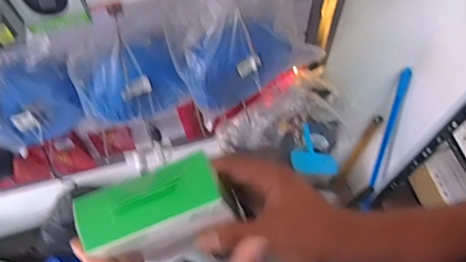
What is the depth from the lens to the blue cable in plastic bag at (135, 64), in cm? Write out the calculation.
Edge pixels: (104, 19), (146, 116)
Real size parallel to the image plane ≈ 17.0 cm
Size in the image = sqrt((146 - 104)^2 + (116 - 19)^2) = 106 px
Focal length ≈ 440 px
Depth = focal length * real size / size in the image = 440 * 17.0 / 106 = 70.6 cm
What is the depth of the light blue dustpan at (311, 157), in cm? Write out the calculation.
Edge pixels: (303, 124), (338, 172)
Real size parallel to the image plane ≈ 15.6 cm
Size in the image = sqrt((338 - 303)^2 + (172 - 124)^2) = 59 px
Depth = focal length * real size / size in the image = 440 * 15.6 / 59 = 116.3 cm
